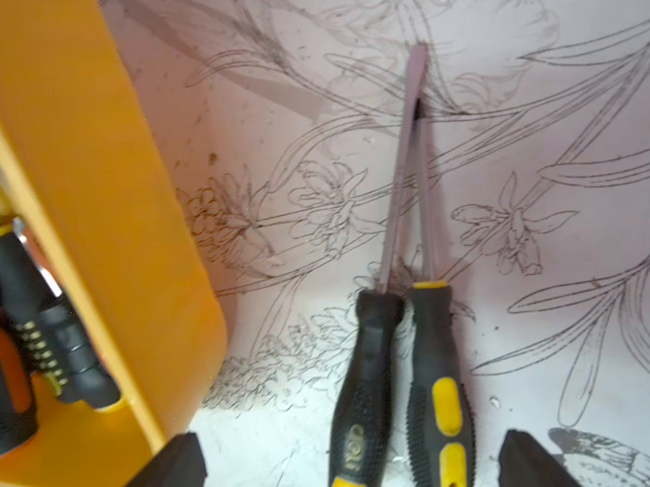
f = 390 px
Input: Does the box near (41, 102) appear on the left or right relative to the tool tip? Answer in a sentence.
Output: In the photo, the box near (41, 102) is found to the left of the gripper.
Input: tcp to the box near (41, 102) along the approach axis, how far
Answer in a sentence.
Output: Measured along the approach axis, the fingertips are short of the box near (41, 102) by 2.0 inches.
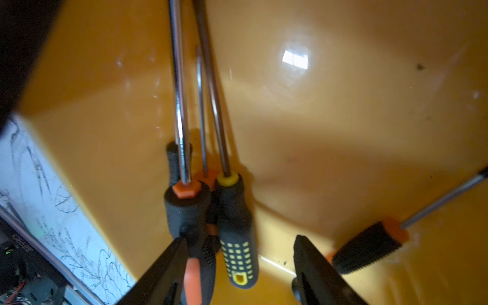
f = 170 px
Input: Does the lone screwdriver near (369, 245) appear on the left or right relative to the tool tip? Answer in a sentence.
Output: In the photo, the lone screwdriver near (369, 245) is found to the right of the gripper.
Input: tcp to the orange-collared screwdriver near (187, 208) along the approach axis, how far
Answer in a sentence.
Output: Measured along the approach axis, the fingertips are short of the orange-collared screwdriver near (187, 208) by 0.2 inches.
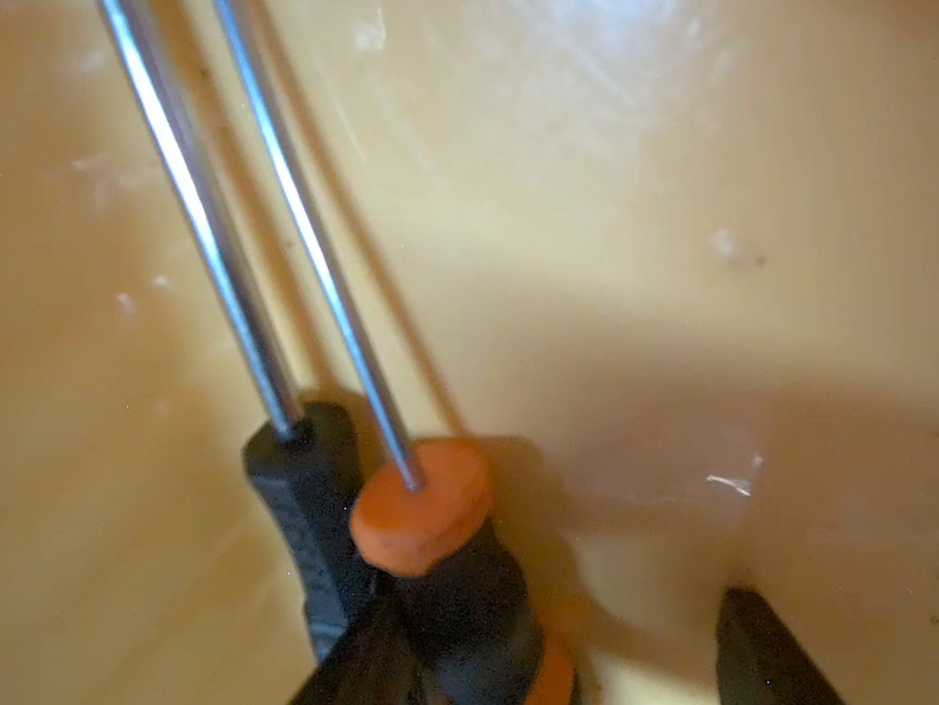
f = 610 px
Input: Does the orange-and-black screwdriver near (489, 657) appear on the left or right relative to the tool tip? Answer in a sentence.
Output: In the photo, the orange-and-black screwdriver near (489, 657) is found to the left of the gripper.
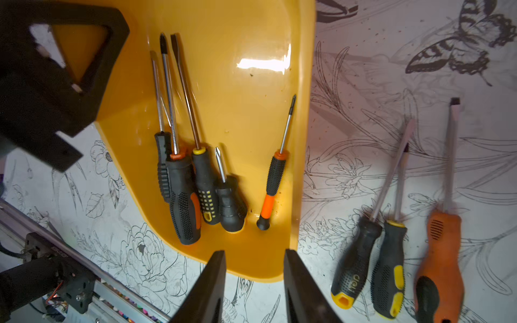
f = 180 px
Input: Does the orange screwdriver near (272, 179) appear on the left or right relative to the tool tip? Answer in a sentence.
Output: In the photo, the orange screwdriver near (272, 179) is found to the right of the gripper.
